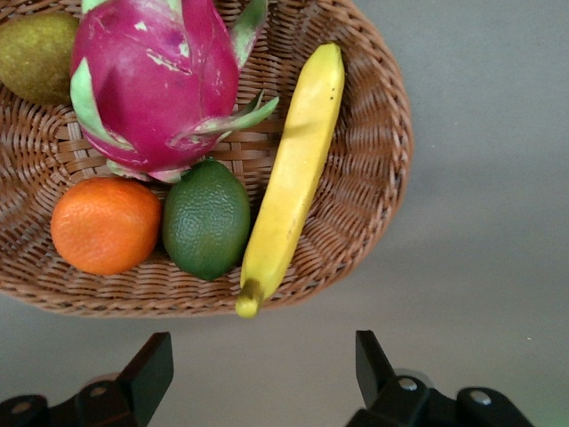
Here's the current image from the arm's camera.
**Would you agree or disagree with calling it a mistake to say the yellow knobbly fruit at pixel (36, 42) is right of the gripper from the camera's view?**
agree

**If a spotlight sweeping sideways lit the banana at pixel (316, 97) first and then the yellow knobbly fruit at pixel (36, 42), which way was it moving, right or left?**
left

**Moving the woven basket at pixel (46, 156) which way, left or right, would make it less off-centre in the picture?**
right

